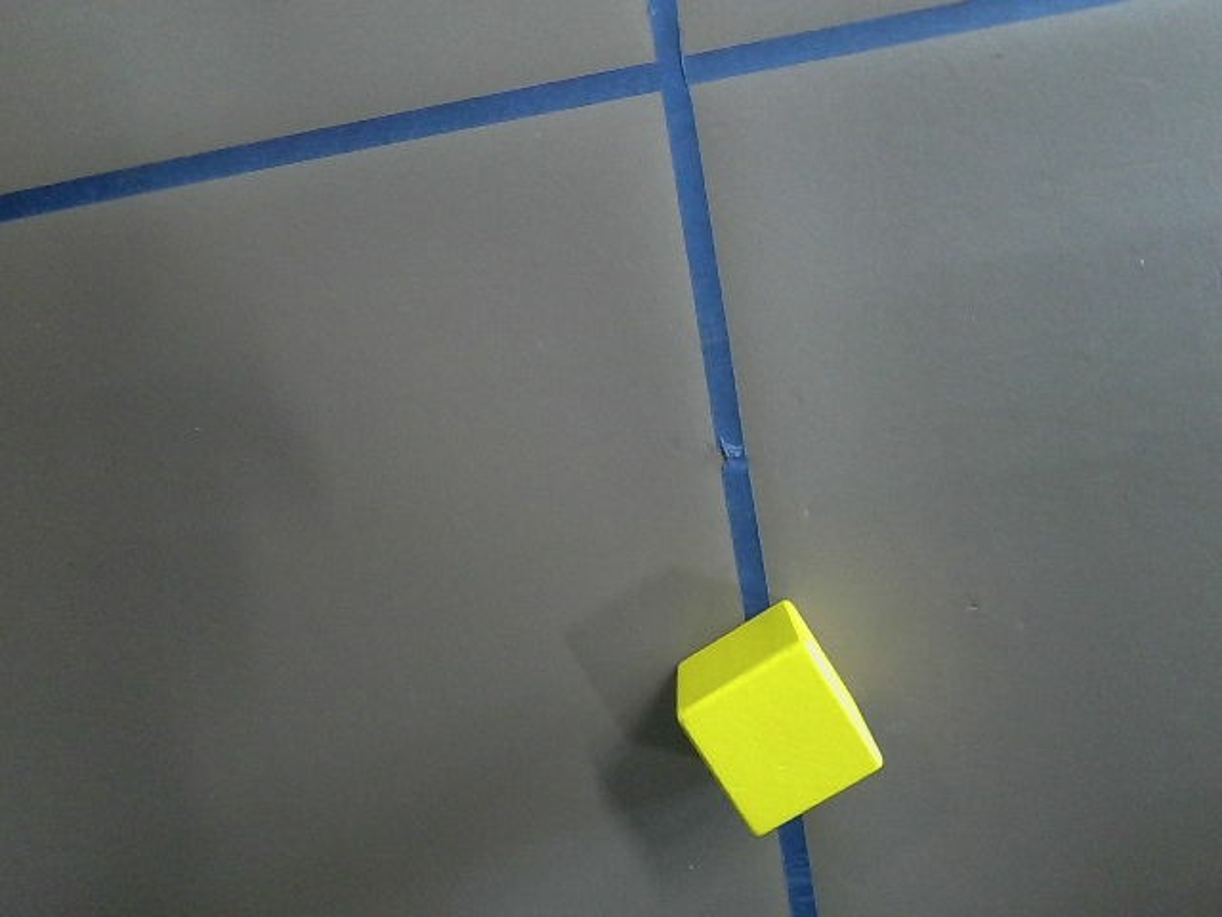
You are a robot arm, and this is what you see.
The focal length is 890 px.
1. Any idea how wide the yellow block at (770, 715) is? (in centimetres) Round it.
~5 centimetres
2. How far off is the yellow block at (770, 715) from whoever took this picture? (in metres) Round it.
~0.28 metres
